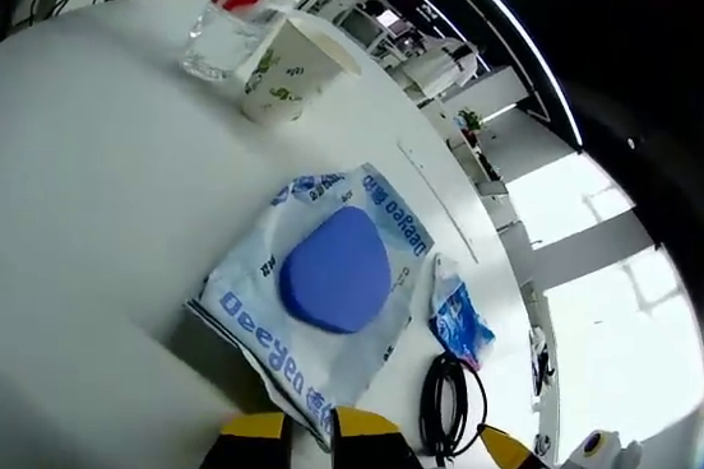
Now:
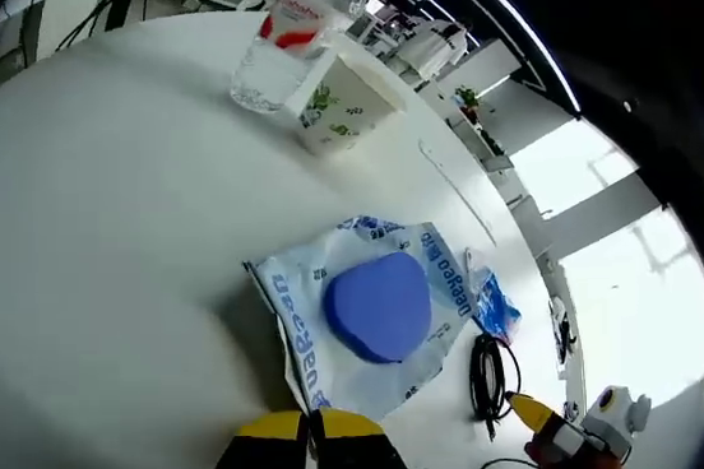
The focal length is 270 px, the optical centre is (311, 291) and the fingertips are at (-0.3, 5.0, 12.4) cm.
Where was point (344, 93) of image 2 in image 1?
[288, 55]
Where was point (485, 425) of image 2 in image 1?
[434, 461]
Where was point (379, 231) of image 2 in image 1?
[318, 189]
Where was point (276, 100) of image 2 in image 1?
[221, 65]
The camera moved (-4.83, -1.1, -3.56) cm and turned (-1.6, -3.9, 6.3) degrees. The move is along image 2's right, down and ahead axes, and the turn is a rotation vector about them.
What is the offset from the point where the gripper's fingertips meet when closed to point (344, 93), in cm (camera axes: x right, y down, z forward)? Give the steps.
In image 1: (288, 55)
Lens distortion: too large to triangulate
Depth by eye ≈ 15.5 cm
Right of the camera ≈ 2.4 cm
Down from the camera ≈ -14.3 cm
Offset = (right, down, depth) - fingertips = (2.4, -14.3, 15.5) - (-0.3, 5.0, 12.4) = (2.7, -19.3, 3.1) cm
Is that point where the fingertips would close? no
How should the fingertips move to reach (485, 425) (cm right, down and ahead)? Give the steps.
In image 1: (434, 461)
Lens distortion: too large to triangulate
Depth by eye ≈ 23.8 cm
Right of the camera ≈ 20.4 cm
Down from the camera ≈ 15.6 cm
Offset = (right, down, depth) - fingertips = (20.4, 15.6, 23.8) - (-0.3, 5.0, 12.4) = (20.7, 10.6, 11.4) cm
Is that point where the fingertips would close? no
